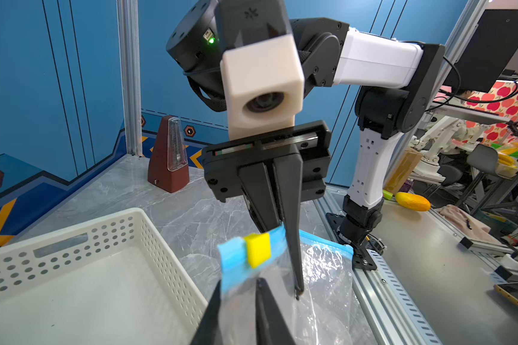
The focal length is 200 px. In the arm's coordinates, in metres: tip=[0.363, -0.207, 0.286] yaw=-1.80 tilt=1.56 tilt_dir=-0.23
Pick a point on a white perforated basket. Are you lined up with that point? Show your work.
White perforated basket: pixel (86, 236)
Where the gripper would land if lowered straight down: below the image
Offset right in the image: about -0.247 m
Offset up in the image: about 0.208 m
Image right, in the arm's axes = (cos(yaw), sin(yaw)) = (cos(-1.80), sin(-1.80)) = (-0.227, -0.974)
Image up, in the arm's axes = (-sin(yaw), cos(yaw)) = (0.974, -0.227)
Move = offset right * image right + offset up * image up = -0.247 * (-0.227, -0.974) + 0.208 * (0.974, -0.227) = (0.259, 0.193) m
Target = tip + move = (0.363, -0.207) + (0.259, 0.193) = (0.622, -0.014) m
Distance to move = sqrt(0.259^2 + 0.193^2) = 0.323 m
Lined up (within 0.02 m)? 0.323 >= 0.02, so no
